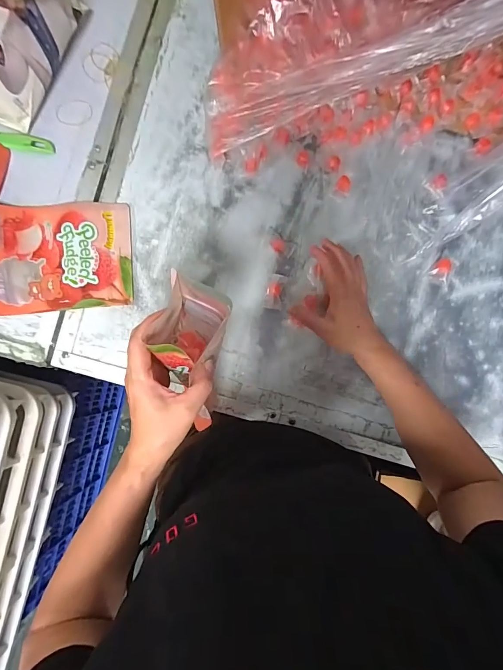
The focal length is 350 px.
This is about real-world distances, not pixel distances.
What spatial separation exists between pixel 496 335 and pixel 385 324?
175 millimetres

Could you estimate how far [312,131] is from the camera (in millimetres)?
558

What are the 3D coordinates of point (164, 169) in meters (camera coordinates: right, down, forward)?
(-0.135, -0.254, 0.565)

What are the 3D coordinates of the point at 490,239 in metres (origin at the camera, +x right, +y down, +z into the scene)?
(0.373, -0.146, 0.548)

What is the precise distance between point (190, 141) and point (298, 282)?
10.95 inches

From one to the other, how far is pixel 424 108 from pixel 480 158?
4.46 inches

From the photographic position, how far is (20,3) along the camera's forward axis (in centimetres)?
46.5

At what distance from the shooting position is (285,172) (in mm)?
562

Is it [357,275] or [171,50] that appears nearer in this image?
[357,275]

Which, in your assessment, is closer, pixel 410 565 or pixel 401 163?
pixel 410 565

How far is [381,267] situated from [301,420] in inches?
10.43

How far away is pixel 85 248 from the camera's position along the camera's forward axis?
54.0cm

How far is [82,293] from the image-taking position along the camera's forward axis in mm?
533

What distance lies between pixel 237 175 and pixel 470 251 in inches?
14.97

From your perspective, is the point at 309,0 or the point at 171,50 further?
the point at 171,50

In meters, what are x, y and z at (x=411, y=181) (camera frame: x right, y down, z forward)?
(0.250, -0.235, 0.555)

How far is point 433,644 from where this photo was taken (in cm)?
41.6

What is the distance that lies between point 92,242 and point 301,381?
378 millimetres

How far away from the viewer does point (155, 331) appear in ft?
1.133

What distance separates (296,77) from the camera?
0.487 meters

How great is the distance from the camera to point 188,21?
0.591 m
